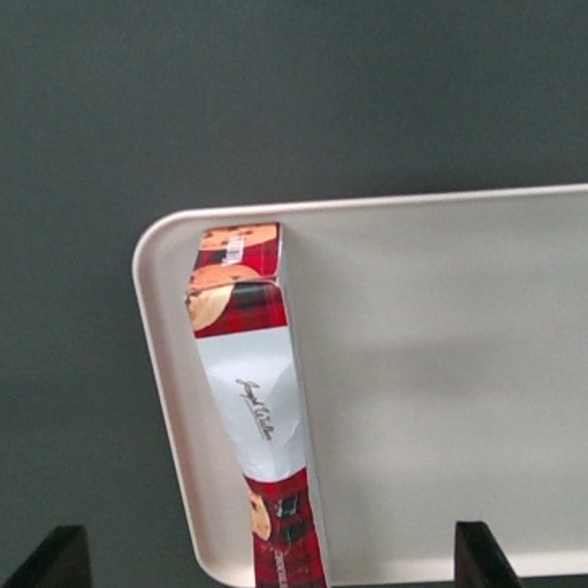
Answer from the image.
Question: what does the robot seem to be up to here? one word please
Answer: picking

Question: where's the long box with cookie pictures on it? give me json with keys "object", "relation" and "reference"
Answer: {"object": "cookie box", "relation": "in", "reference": "tray"}

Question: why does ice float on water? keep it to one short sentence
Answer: ice floats because it's less dense than liquid water.

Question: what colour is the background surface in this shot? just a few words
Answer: dark greenish grey

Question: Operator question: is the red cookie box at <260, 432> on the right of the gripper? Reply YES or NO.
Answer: NO

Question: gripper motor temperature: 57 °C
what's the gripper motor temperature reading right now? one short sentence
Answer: the gripper motor is at 57 °c.

